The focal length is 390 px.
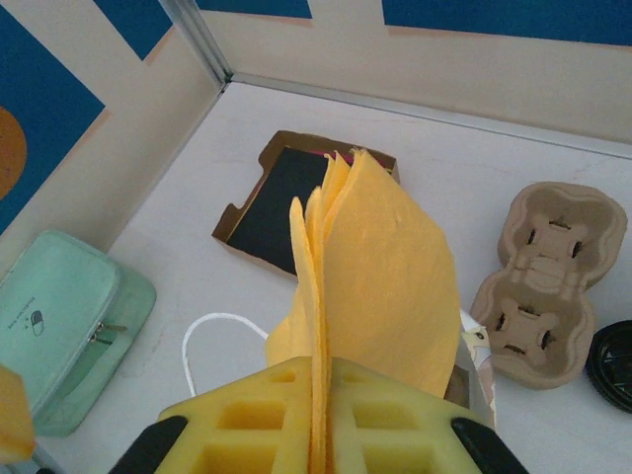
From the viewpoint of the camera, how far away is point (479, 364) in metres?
0.214

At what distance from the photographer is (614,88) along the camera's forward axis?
18.82 inches

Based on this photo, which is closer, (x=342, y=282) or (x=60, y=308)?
(x=342, y=282)

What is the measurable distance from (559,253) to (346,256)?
0.417 m

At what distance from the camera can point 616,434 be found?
0.385 metres

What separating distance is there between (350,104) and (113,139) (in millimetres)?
433

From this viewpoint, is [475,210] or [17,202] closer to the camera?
[475,210]

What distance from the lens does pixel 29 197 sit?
2.002 feet

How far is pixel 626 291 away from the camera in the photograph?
437mm

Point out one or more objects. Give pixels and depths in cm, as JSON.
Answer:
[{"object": "pulp cup carrier", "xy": [543, 281], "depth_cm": 39.0}, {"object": "folded yellow napkin", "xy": [379, 262], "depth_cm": 12.2}]

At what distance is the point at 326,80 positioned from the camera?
0.724 meters

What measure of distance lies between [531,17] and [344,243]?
49.6cm

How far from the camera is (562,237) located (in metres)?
0.438

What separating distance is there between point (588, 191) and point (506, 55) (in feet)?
0.720

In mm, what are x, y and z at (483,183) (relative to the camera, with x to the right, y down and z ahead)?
(239, -76, 546)

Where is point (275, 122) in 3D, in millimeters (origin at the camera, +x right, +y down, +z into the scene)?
(-72, -210, 716)

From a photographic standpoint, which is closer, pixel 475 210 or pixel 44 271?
pixel 475 210

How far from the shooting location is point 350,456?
0.054 metres
